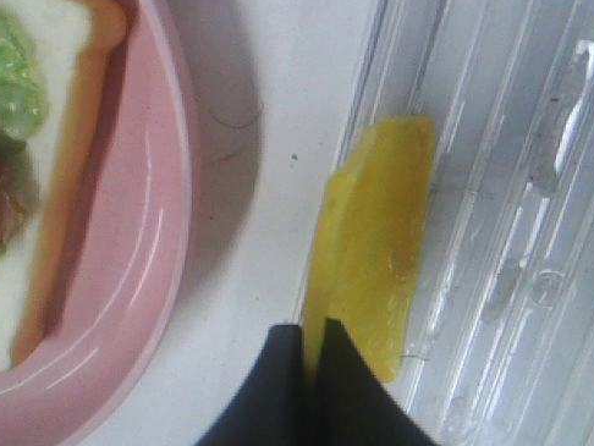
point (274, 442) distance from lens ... 7.8 centimeters
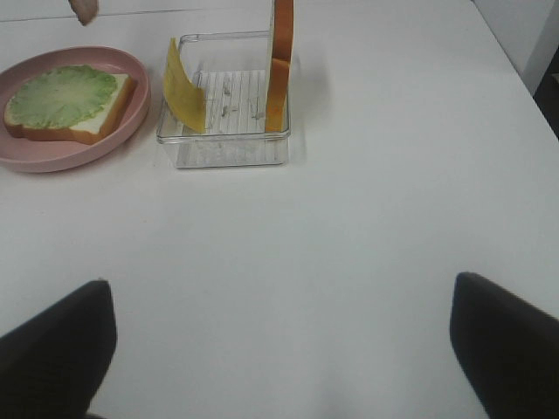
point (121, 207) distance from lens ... 43.6 centimeters
